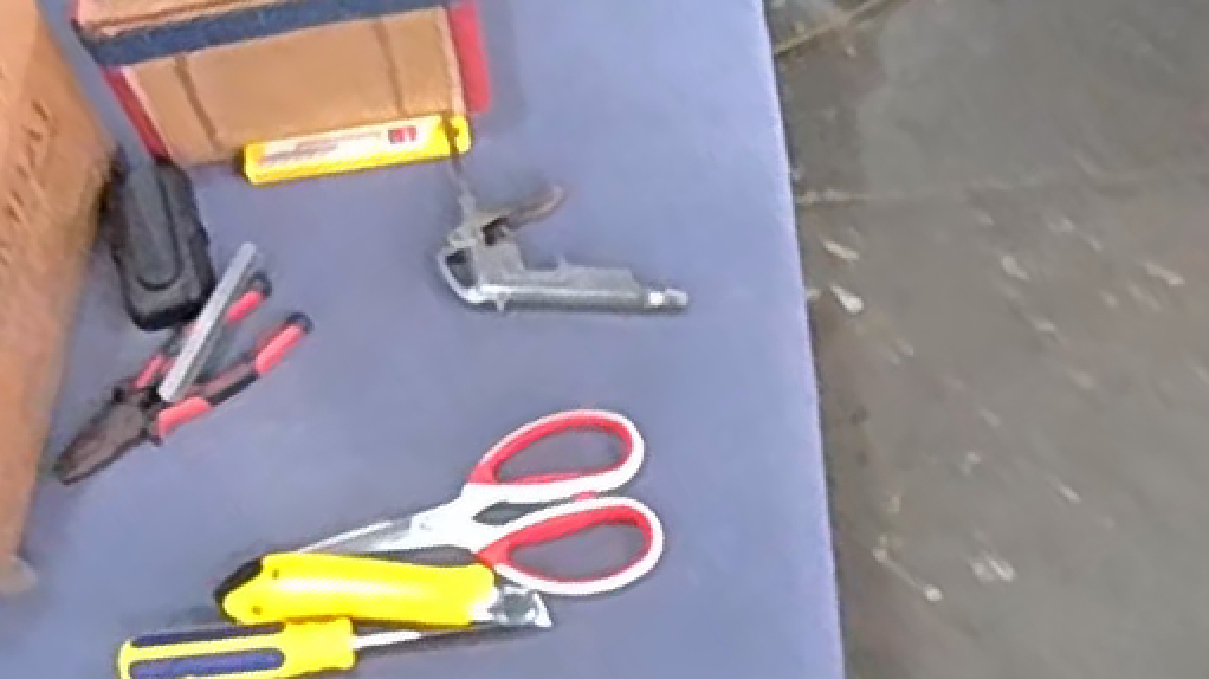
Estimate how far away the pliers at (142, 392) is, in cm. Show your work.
Edges: (67, 486), (289, 313)
Physical size across the view ≈ 15.7 cm
Size in the image = √((289 - 67)² + (486 - 313)²) = 281 px
Focal length ≈ 1450 px
Distance = focal length × physical size / size in the image = 1450 × 15.7 / 281 = 81.0 cm
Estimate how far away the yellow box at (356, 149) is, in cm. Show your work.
Edges: (240, 167), (473, 133)
Physical size across the view ≈ 14.2 cm
Size in the image = √((473 - 240)² + (167 - 133)²) = 235 px
Distance = focal length × physical size / size in the image = 1450 × 14.2 / 235 = 87.6 cm
